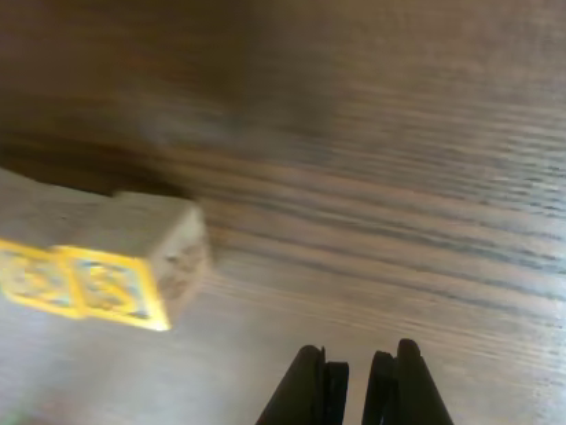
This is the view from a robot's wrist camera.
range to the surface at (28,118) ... 16 centimetres
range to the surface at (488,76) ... 10 centimetres
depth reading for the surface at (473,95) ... 10 centimetres
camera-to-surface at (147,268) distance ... 13 centimetres
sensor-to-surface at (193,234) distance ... 16 centimetres
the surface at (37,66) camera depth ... 14 centimetres
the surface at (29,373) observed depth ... 28 centimetres
